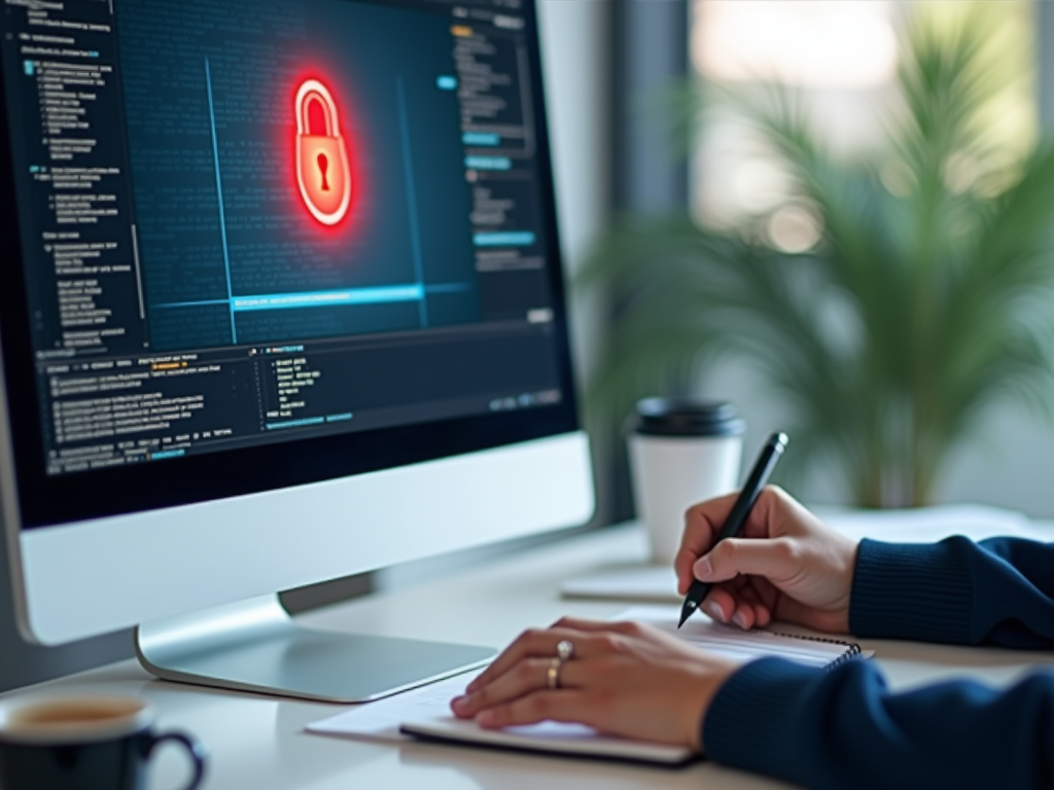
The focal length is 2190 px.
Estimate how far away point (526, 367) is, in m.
1.501
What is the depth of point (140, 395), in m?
1.208
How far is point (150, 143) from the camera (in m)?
1.228
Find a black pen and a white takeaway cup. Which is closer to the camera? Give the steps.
Black pen: at (738, 513), depth ~ 141.6 cm
White takeaway cup: at (679, 464), depth ~ 163.3 cm
Compare the depths: 141.6 < 163.3
Closer: black pen
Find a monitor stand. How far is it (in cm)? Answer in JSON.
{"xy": [293, 655], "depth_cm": 134.7}
